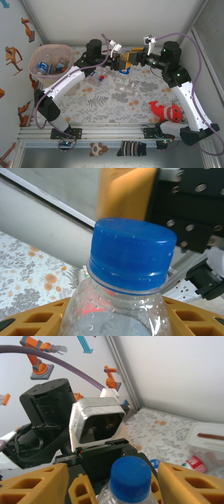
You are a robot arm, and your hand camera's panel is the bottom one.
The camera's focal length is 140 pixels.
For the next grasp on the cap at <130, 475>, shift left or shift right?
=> Right
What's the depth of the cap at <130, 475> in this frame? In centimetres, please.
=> 9.5 cm
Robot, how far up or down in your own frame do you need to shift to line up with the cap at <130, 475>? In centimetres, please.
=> Down: 0.5 cm
